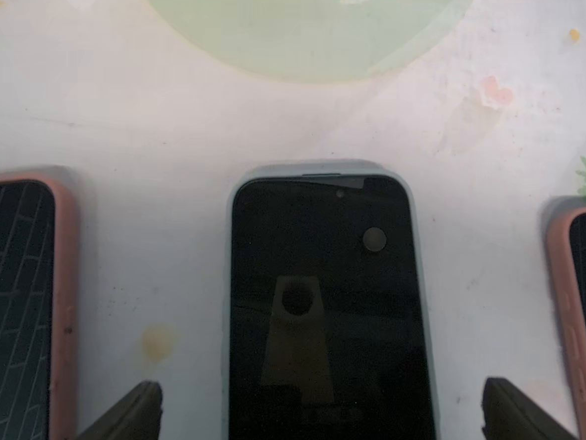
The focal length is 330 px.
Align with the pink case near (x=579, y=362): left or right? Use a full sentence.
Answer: Measured against the claw, the pink case near (x=579, y=362) lies right.
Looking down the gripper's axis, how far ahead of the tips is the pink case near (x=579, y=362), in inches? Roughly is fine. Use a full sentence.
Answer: The gripper's remaining advance to be level with the pink case near (x=579, y=362) is 1 in.
